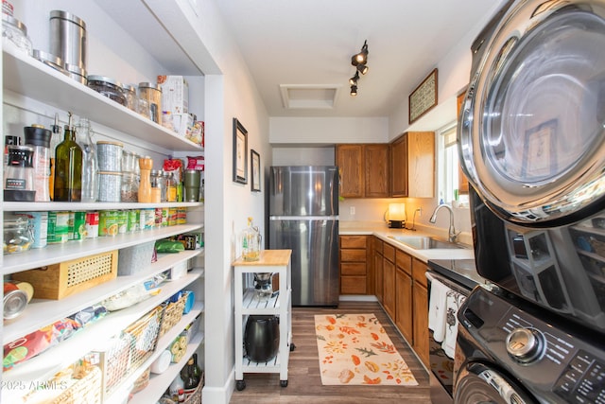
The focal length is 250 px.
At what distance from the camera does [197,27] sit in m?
1.22

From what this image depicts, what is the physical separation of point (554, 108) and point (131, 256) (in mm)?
1420

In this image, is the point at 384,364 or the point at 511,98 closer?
the point at 511,98

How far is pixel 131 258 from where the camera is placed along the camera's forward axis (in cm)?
112

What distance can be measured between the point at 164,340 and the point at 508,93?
166 centimetres

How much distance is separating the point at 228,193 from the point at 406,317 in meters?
1.78

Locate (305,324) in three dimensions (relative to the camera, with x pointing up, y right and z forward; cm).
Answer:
(-128, 3, 268)

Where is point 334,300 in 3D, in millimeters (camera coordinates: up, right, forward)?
(-1187, 382, 3078)

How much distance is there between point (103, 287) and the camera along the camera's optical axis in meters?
0.96

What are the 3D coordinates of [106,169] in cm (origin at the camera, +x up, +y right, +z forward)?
(13, -79, 102)

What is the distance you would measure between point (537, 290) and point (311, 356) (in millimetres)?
2007

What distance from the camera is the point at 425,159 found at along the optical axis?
291cm

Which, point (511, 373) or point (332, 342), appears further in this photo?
point (332, 342)

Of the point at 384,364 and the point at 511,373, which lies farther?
the point at 384,364

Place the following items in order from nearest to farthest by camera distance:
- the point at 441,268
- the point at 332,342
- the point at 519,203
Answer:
the point at 519,203
the point at 441,268
the point at 332,342

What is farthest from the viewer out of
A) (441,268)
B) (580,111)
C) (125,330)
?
(441,268)

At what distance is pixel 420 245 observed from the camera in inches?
106

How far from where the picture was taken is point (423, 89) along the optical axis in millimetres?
2393

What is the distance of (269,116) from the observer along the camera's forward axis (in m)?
3.52

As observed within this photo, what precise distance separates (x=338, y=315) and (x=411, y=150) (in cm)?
205

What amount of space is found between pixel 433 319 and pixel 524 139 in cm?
105

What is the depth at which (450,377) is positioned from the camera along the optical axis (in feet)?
3.27

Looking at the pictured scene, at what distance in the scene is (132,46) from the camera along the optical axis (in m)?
1.39
